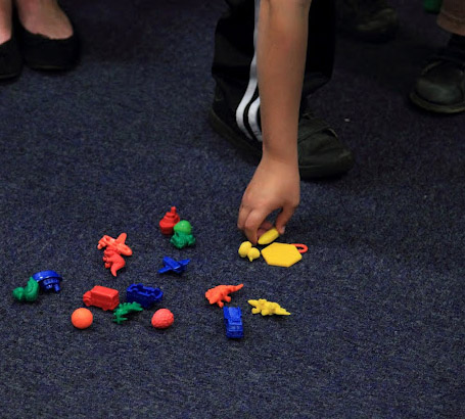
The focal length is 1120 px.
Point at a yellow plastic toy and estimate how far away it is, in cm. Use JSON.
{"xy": [267, 308], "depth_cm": 132.4}
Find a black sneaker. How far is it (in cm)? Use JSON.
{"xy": [309, 141], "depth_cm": 158.1}
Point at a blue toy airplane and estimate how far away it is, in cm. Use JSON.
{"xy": [174, 266], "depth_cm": 136.8}
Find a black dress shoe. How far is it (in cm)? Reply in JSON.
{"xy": [49, 51], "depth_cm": 178.6}
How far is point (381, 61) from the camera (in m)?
1.899
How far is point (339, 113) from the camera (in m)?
1.735
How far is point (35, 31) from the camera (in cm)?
179.1
